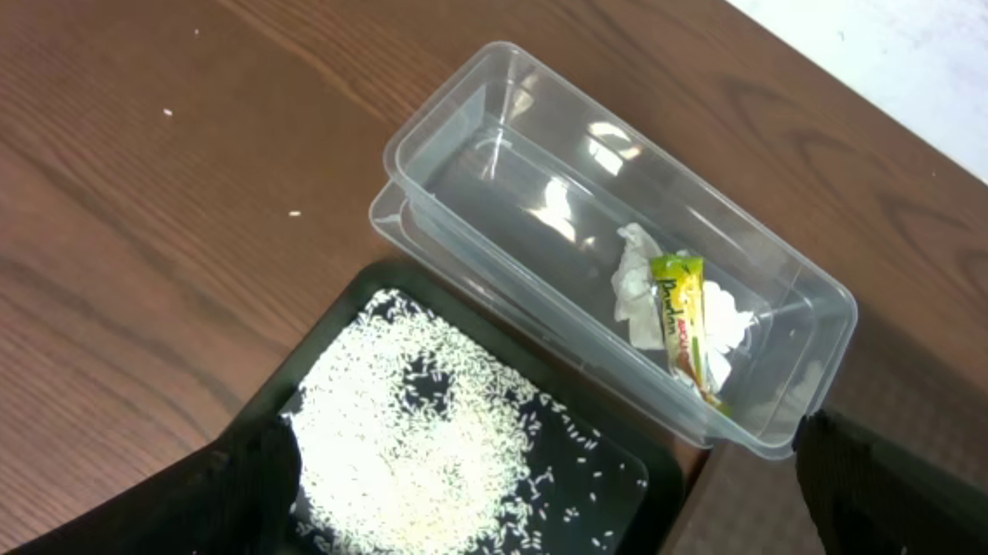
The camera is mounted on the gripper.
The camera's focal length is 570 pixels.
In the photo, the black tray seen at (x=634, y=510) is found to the right of the gripper.
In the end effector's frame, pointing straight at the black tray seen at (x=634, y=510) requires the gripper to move down.
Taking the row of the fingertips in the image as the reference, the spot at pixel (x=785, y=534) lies below it.
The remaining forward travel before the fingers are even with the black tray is 21.1cm.
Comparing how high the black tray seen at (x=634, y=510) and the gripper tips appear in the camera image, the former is lower.
